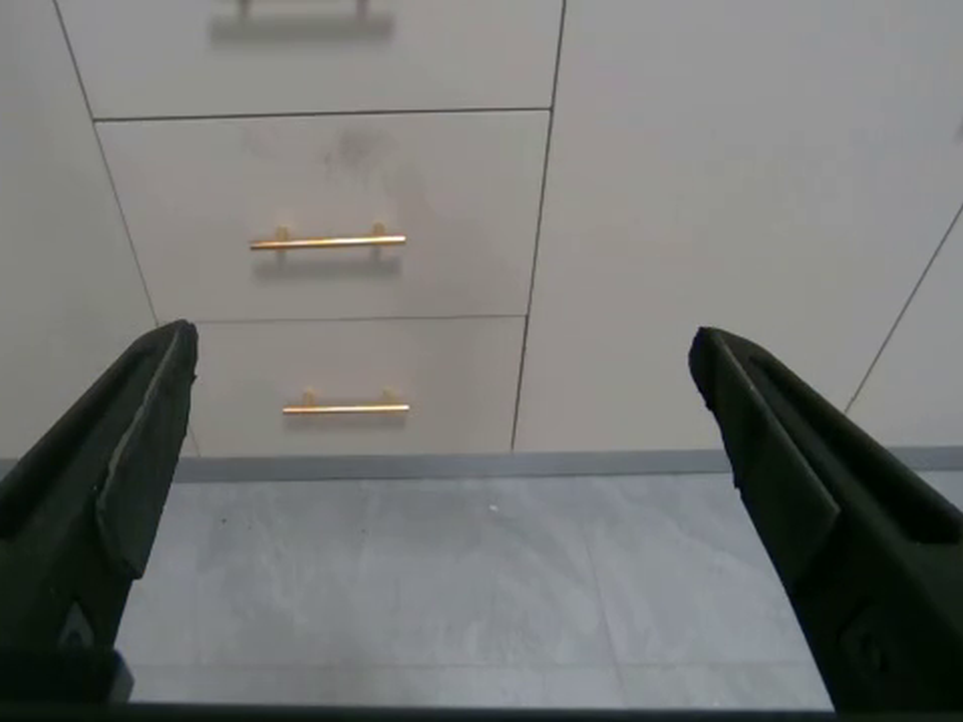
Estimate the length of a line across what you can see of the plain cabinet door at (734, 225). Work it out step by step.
Real span ~ 40.3 cm
Endpoints: (544, 225), (947, 225)
Apparent span = 947 - 544 = 403 px
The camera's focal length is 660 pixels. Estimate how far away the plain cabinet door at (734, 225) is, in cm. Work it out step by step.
Depth = focal length * real span / apparent span = 660 * 40.3 / 403 = 66.0 cm
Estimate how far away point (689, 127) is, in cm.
57.0
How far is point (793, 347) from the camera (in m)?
0.74
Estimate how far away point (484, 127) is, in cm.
56.7
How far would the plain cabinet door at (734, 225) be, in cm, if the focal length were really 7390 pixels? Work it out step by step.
Depth = focal length * real span / apparent span = 7390 * 40.3 / 403 = 739.0 cm
